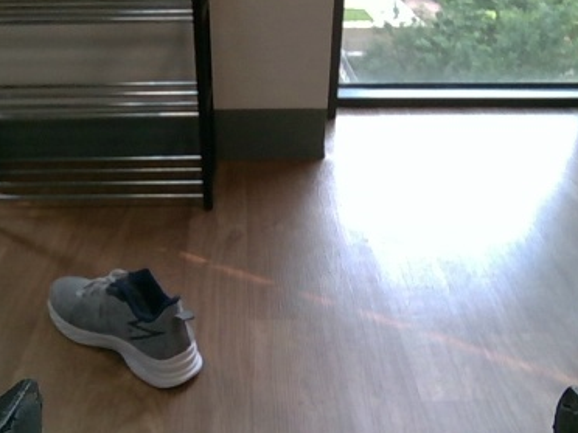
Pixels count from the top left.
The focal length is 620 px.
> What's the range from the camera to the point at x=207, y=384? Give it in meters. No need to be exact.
About 0.79 meters
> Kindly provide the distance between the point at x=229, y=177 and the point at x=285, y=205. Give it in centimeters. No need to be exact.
About 18 centimeters
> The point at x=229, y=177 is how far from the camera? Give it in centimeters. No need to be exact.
About 137 centimeters
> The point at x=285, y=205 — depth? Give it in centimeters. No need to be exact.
About 126 centimeters
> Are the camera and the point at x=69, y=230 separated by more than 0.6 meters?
Yep
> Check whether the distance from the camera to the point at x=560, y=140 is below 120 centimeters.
Nope
